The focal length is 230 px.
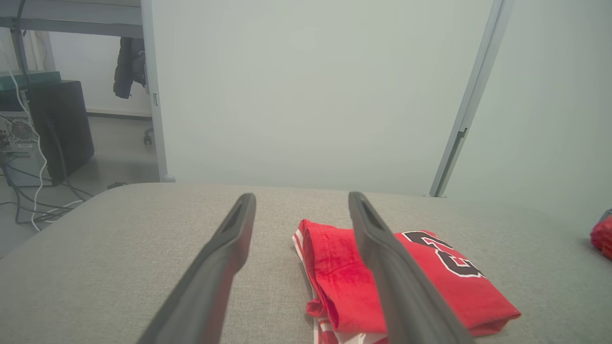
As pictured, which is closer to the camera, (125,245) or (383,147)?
(125,245)

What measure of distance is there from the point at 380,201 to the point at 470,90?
606 millimetres

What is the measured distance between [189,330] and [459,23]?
975 mm

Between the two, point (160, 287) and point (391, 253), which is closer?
point (391, 253)

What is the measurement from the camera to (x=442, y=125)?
81.9cm

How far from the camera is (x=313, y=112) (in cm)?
76.7

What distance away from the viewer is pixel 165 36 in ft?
2.138

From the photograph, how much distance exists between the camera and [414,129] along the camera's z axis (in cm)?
81.5

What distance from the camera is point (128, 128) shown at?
2.388 m

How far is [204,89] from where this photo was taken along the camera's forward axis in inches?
28.15

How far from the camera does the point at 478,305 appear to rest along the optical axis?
0.759ft

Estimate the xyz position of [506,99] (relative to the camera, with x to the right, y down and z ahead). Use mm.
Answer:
(705, -290, 798)

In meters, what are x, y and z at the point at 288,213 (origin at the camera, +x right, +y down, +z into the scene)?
(-0.030, 0.055, 0.410)

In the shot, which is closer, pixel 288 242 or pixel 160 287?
pixel 160 287

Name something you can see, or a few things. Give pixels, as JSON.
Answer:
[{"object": "red scrap", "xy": [603, 237]}]

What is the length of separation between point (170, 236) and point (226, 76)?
55.3 centimetres

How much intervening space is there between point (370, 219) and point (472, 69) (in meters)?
0.932

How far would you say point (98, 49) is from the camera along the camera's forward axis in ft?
7.889
